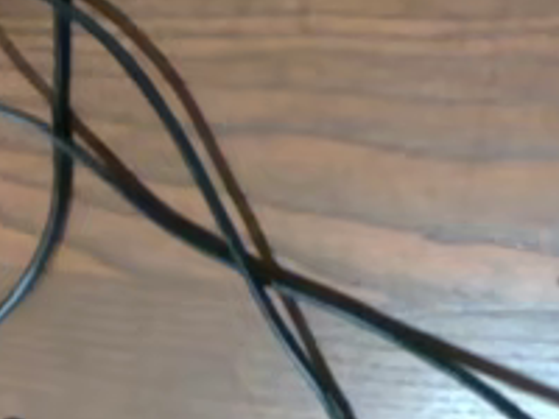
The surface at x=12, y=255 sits fifteen inches from the camera.
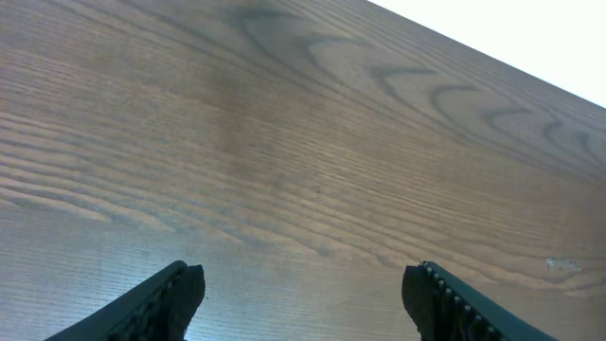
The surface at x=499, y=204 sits eighteen inches from the camera.
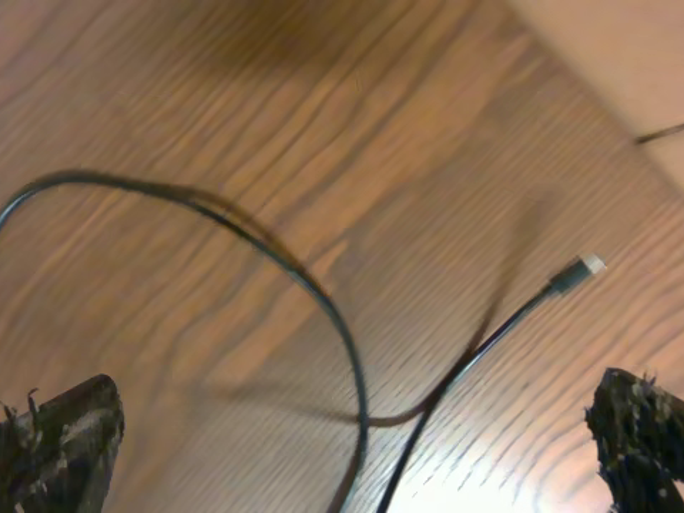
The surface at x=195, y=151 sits ten inches from the camera.
